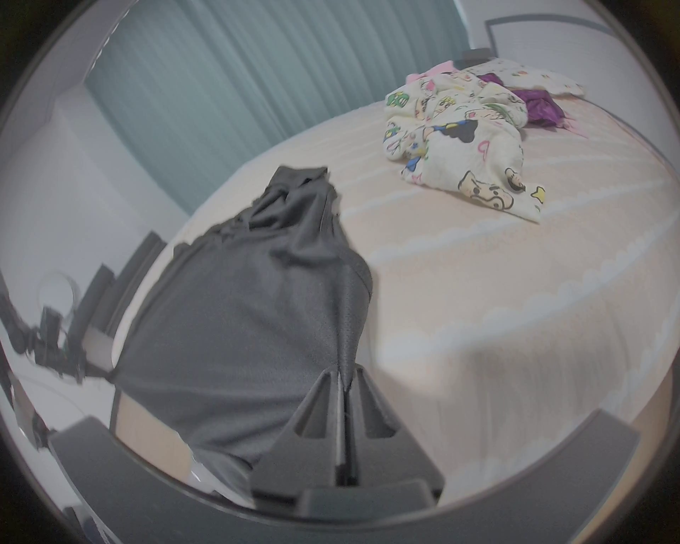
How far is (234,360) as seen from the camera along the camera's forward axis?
0.123m

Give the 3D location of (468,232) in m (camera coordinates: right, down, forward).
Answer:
(0.102, -0.032, 0.125)

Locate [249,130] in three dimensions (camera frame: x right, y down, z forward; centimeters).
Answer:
(-77.8, -121.9, 123.6)

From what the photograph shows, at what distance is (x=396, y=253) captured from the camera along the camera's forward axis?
5.57 inches

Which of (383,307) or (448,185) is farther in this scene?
(448,185)

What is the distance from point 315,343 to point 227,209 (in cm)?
51.7

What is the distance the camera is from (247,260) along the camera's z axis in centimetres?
19.5

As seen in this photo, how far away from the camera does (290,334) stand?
11.9cm

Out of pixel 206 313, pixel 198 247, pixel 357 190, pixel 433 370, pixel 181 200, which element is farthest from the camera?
pixel 181 200

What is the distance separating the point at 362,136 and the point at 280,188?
0.945ft

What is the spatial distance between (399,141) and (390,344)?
26.0 cm

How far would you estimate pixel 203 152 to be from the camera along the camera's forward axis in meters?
1.333

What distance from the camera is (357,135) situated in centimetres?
40.1

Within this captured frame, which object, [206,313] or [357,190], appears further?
[357,190]

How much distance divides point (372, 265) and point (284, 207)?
12.8 cm

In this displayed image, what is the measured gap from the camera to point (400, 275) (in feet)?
0.421

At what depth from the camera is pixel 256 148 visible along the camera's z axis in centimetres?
137.2

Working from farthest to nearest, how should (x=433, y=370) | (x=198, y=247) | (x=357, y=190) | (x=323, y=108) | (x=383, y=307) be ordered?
(x=323, y=108) > (x=198, y=247) > (x=357, y=190) > (x=383, y=307) > (x=433, y=370)

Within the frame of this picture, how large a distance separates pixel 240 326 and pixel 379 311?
11.4 centimetres

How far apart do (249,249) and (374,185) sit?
0.573 feet

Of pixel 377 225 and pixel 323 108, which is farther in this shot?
pixel 323 108

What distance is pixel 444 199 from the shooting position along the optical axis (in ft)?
0.511

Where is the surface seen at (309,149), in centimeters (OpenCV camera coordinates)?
(-9.2, -37.6, 49.5)
